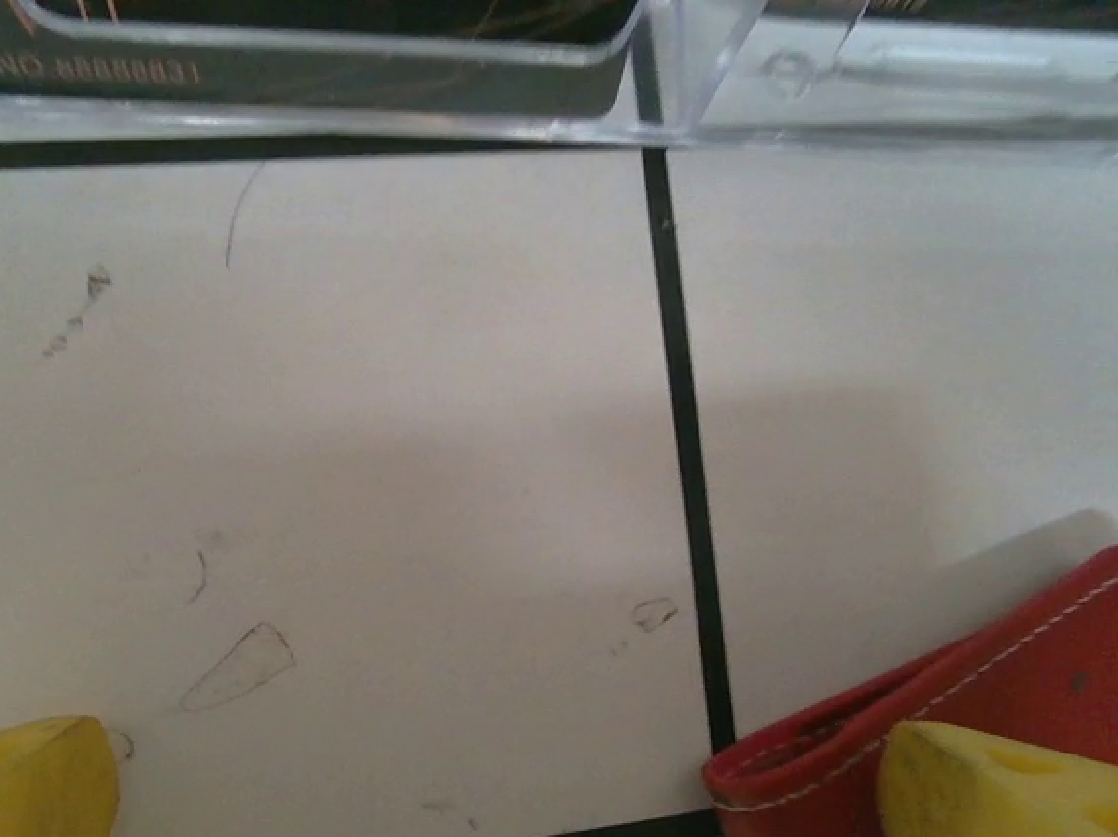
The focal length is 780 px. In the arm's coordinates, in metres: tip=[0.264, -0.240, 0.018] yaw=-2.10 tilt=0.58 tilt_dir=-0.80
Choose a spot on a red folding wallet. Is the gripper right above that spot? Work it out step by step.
Red folding wallet: at (1032, 678)
Going straight down, the gripper lands at: (481, 736)
Gap right in the image ~ 0.073 m
Gap up in the image ~ 0.008 m
Image right, in the arm's axes = (cos(yaw), sin(yaw)) = (cos(-2.10), sin(-2.10)) = (-0.505, -0.863)
Image up, in the arm's axes = (-sin(yaw), cos(yaw)) = (0.863, -0.505)
Move = gap right * image right + gap up * image up = 0.073 * (-0.505, -0.863) + 0.008 * (0.863, -0.505) = (-0.030, -0.067) m
New position = tip + move = (0.264, -0.240) + (-0.030, -0.067) = (0.234, -0.307) m
Distance to move = sqrt((-0.030)**2 + (-0.067)**2) = 0.073 m
Lined up (within 0.02 m)? 0.073 >= 0.02, so no
